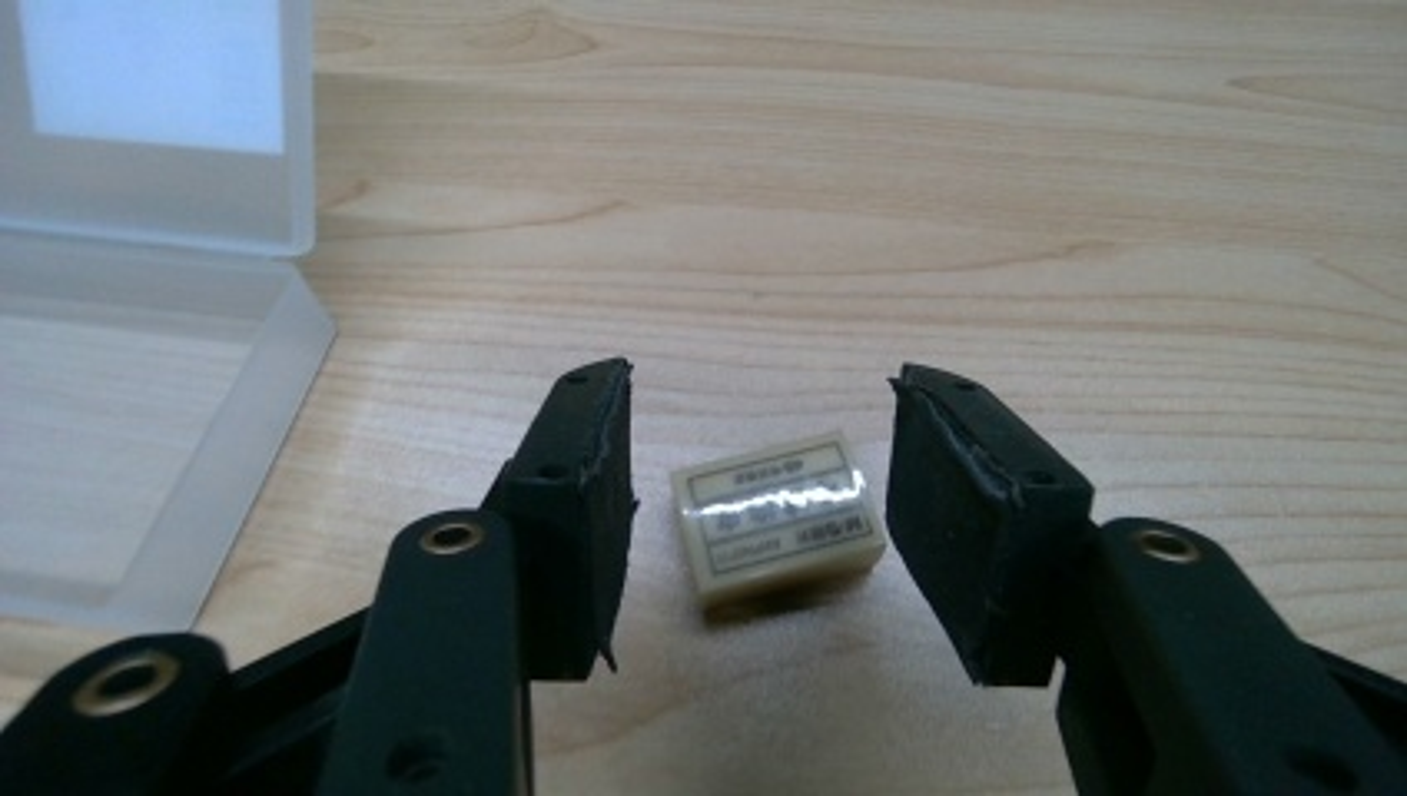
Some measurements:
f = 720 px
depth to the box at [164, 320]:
16.2 cm
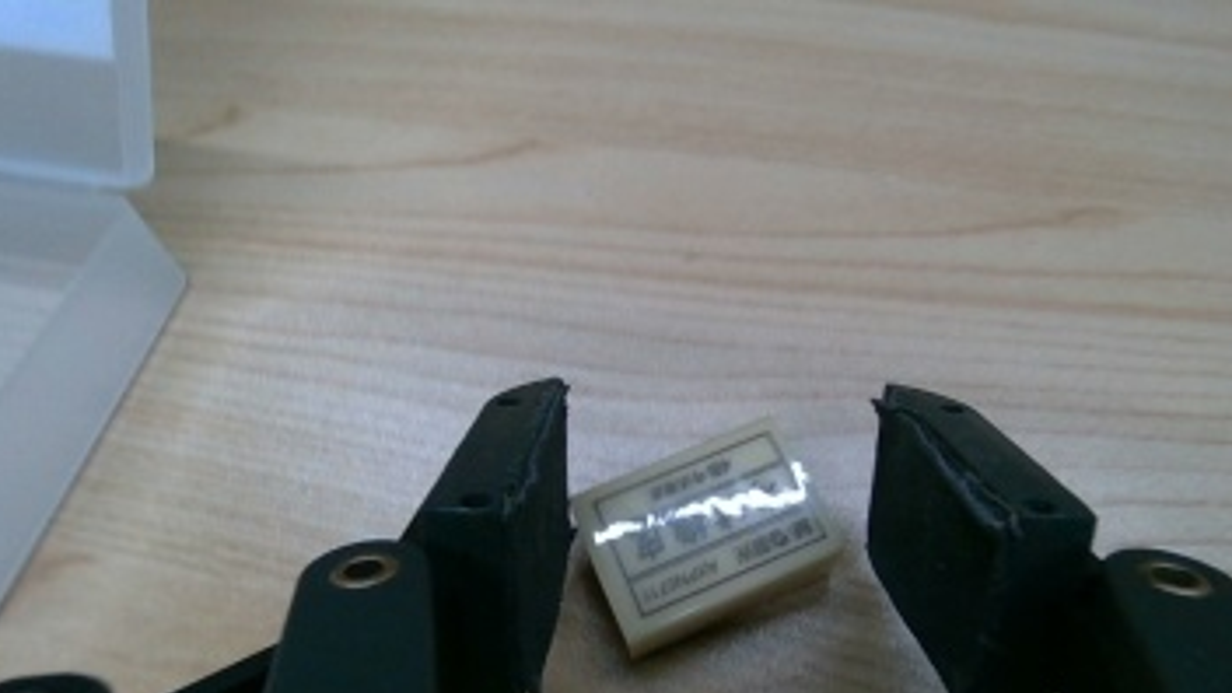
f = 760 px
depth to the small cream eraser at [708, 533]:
10.5 cm
